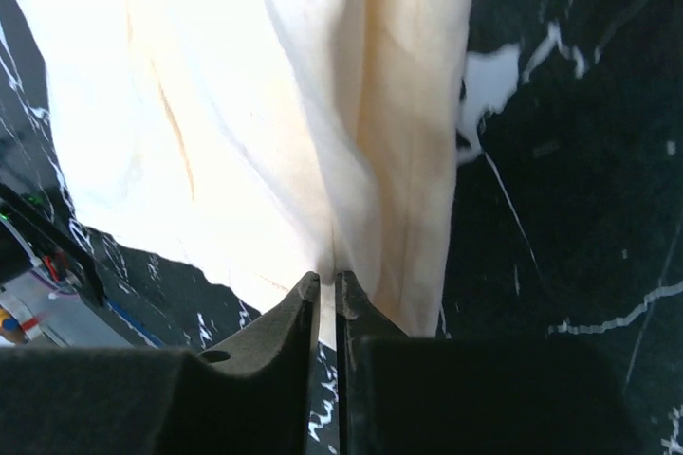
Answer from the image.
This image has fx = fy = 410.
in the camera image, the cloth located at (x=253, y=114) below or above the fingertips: above
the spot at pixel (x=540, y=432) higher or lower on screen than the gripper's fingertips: lower
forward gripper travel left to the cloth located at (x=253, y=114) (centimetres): 3.2
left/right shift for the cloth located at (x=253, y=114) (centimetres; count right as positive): -2.2
